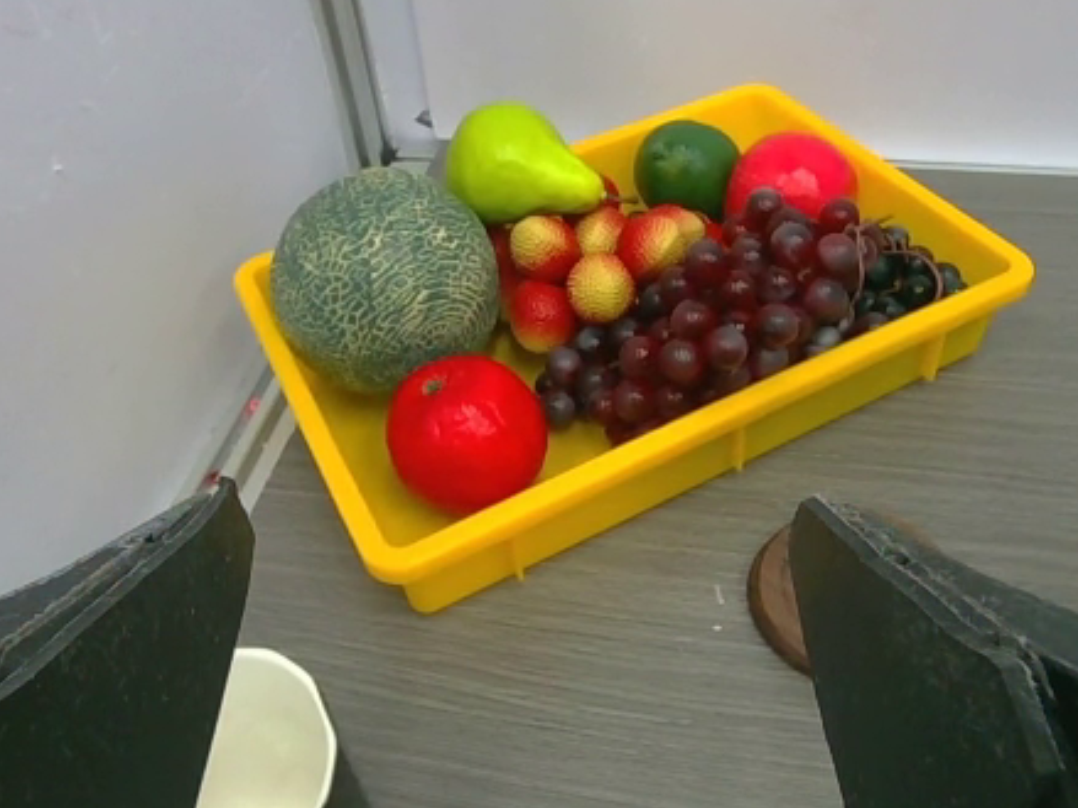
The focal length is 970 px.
(1) If you tore the picture into two strips with a vertical tear separating the netted green melon from the round green fruit at (683, 160), which strip would the round green fruit at (683, 160) be on, the right or left strip?
Solution: Right
(2) If a line-scan sensor read this frame column by column starting from the right edge, which would it capture first, the pear or the round green fruit at (683, 160)?
Solution: The round green fruit
